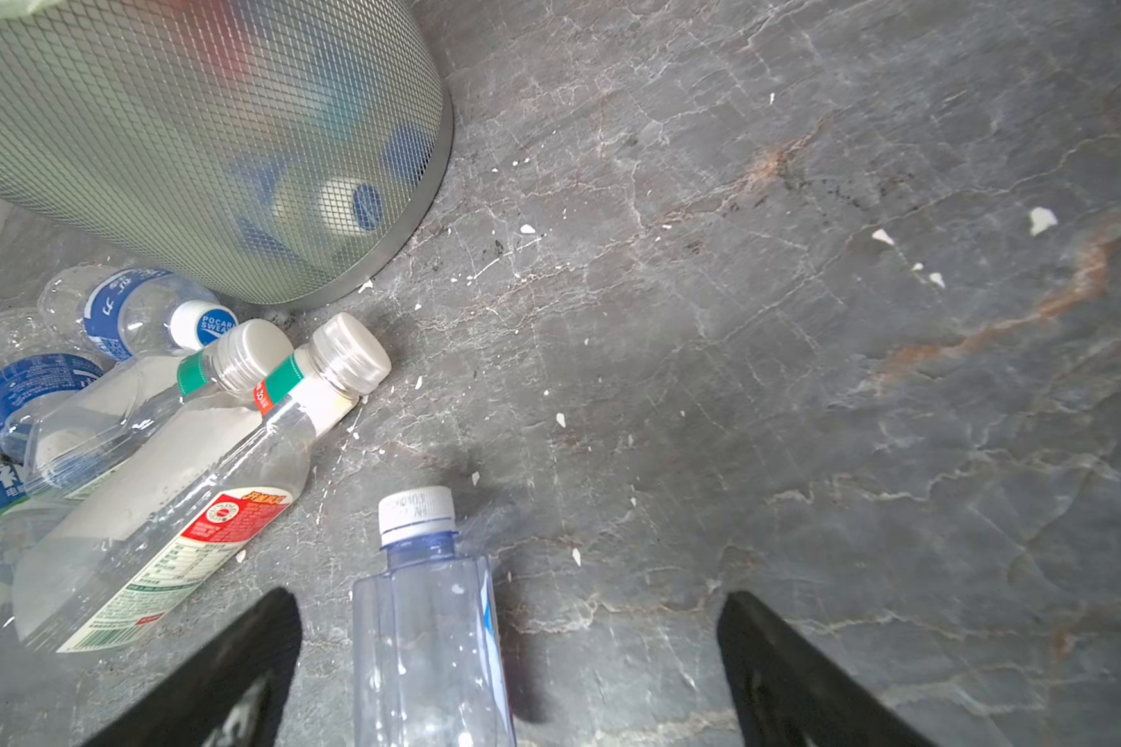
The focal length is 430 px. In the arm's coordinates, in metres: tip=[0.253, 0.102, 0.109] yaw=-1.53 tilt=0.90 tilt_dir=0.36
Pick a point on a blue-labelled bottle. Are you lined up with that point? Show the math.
Blue-labelled bottle: pixel (429, 673)
Going straight down, the gripper lands at: (593, 573)
Error right in the picture: about -0.049 m
Error up in the picture: about -0.027 m
Picture right, in the arm's axes = (cos(yaw), sin(yaw)) = (cos(-1.53), sin(-1.53)) = (0.041, -0.999)
Picture up, in the arm's axes = (-sin(yaw), cos(yaw)) = (0.999, 0.041)
Move = error right * picture right + error up * picture up = -0.049 * (0.041, -0.999) + (-0.027) * (0.999, 0.041) = (-0.029, 0.048) m
Target = tip + move = (0.253, 0.102) + (-0.029, 0.048) = (0.224, 0.150) m
Distance to move = sqrt((-0.029)^2 + 0.048^2) = 0.056 m
Lined up (within 0.02 m)? 0.056 >= 0.02, so no
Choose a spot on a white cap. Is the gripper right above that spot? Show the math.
White cap: pixel (416, 513)
Going straight down, the gripper lands at: (593, 573)
Error right in the picture: about -0.062 m
Error up in the picture: about 0.023 m
Picture right, in the arm's axes = (cos(yaw), sin(yaw)) = (cos(-1.53), sin(-1.53)) = (0.041, -0.999)
Picture up, in the arm's axes = (-sin(yaw), cos(yaw)) = (0.999, 0.041)
Move = error right * picture right + error up * picture up = -0.062 * (0.041, -0.999) + 0.023 * (0.999, 0.041) = (0.020, 0.063) m
Target = tip + move = (0.253, 0.102) + (0.020, 0.063) = (0.273, 0.165) m
Distance to move = sqrt(0.020^2 + 0.063^2) = 0.066 m
Lined up (within 0.02 m)? 0.066 >= 0.02, so no
